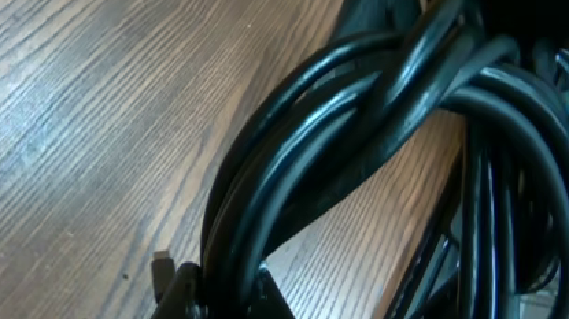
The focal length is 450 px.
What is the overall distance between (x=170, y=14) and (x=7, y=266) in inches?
7.67

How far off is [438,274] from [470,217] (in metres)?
0.301

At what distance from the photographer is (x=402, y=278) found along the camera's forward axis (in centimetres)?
38.7

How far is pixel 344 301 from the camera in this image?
357 mm

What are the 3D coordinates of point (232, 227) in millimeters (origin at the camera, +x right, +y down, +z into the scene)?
(-9, 12, 79)

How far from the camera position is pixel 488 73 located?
8.7cm

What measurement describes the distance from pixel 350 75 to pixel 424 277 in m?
0.335

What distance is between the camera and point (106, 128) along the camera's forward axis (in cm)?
27.9

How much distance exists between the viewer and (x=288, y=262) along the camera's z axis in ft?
1.103

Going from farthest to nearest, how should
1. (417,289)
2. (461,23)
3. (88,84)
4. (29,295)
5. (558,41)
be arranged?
1. (417,289)
2. (88,84)
3. (29,295)
4. (558,41)
5. (461,23)

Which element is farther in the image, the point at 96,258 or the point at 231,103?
the point at 231,103

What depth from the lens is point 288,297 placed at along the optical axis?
0.334 m

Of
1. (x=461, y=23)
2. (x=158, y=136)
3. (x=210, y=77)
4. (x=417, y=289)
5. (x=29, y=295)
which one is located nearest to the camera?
(x=461, y=23)

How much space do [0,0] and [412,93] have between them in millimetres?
278

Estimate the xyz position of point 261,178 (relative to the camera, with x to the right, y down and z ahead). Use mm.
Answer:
(-4, 3, 76)

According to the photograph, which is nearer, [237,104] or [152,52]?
[152,52]

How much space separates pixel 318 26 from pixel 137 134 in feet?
0.577

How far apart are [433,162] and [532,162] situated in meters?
0.324

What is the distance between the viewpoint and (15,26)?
25.6cm

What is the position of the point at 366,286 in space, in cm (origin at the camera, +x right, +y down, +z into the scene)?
(6.3, 10.0, 36.8)

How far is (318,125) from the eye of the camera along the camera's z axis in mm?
78

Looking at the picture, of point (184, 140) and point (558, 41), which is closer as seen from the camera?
point (558, 41)

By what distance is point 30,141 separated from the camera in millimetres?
256
